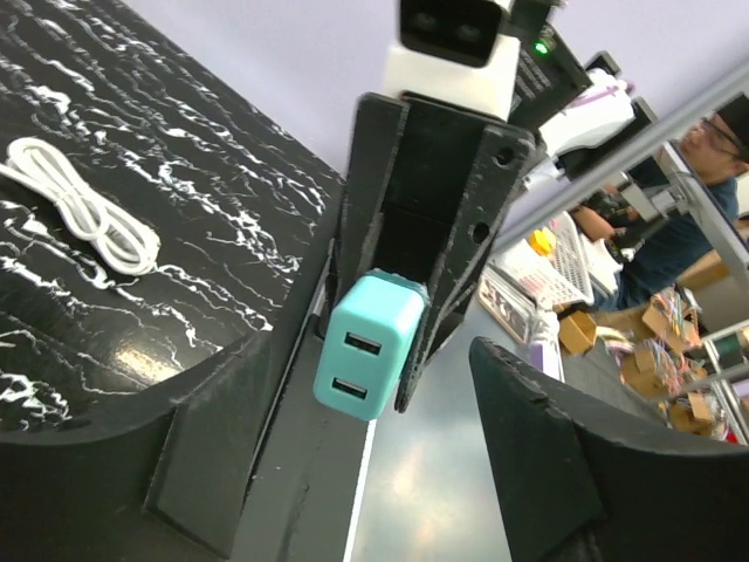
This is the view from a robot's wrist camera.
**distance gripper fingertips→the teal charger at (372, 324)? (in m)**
about 0.007 m

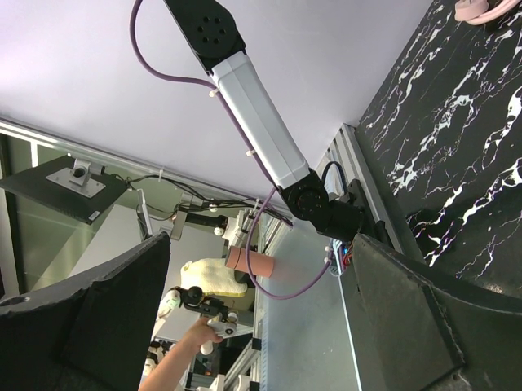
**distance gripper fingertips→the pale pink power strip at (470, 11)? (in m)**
about 0.431 m

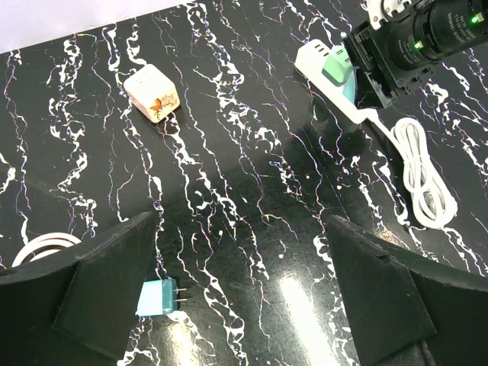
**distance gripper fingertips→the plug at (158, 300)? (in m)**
about 0.270 m

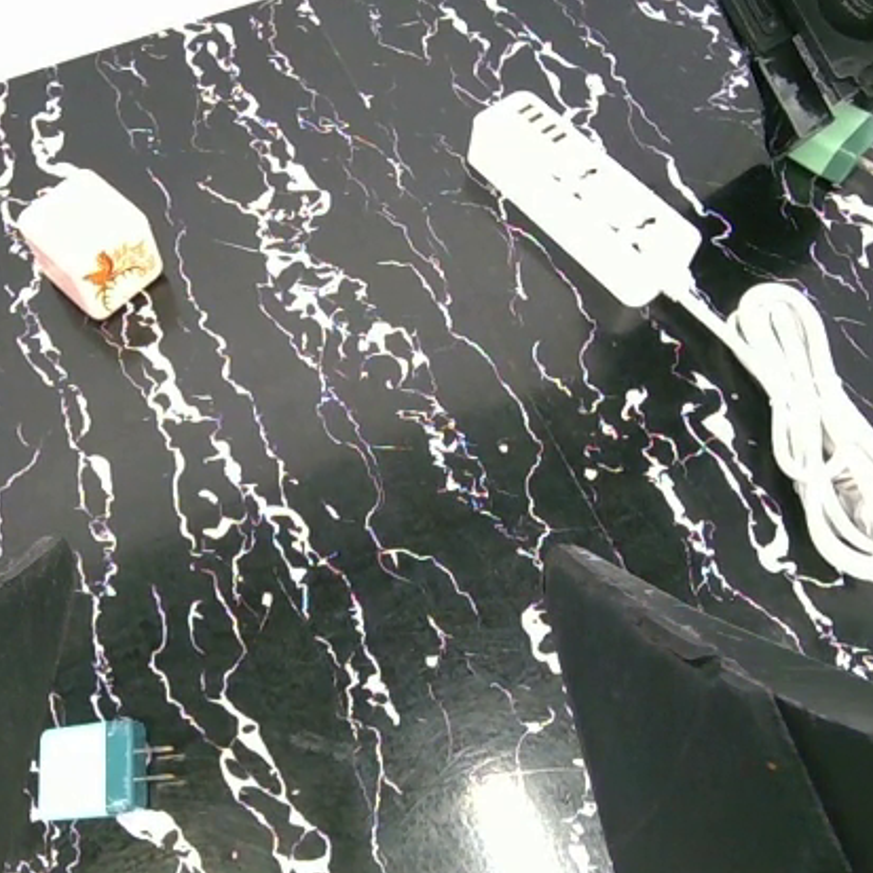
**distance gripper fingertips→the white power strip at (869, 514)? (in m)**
about 0.364 m

